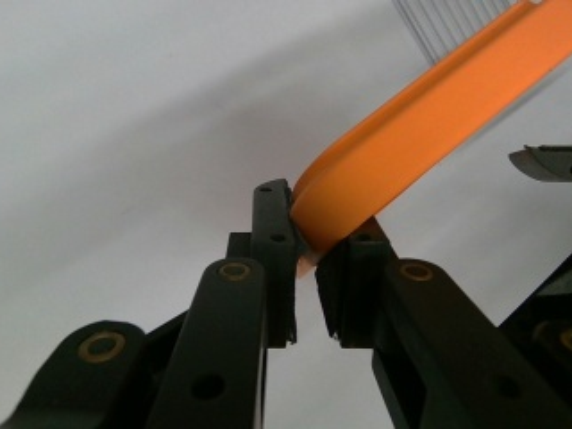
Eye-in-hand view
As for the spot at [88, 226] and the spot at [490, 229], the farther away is the spot at [490, 229].
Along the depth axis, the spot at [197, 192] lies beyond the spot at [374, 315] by 13.1 cm.
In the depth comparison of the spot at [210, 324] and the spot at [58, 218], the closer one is the spot at [210, 324].
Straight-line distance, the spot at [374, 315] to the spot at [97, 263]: 16.1 cm.
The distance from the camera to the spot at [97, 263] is 19.7 cm.
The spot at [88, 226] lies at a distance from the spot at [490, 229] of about 26.1 cm.
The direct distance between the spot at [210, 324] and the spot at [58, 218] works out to 16.7 cm.
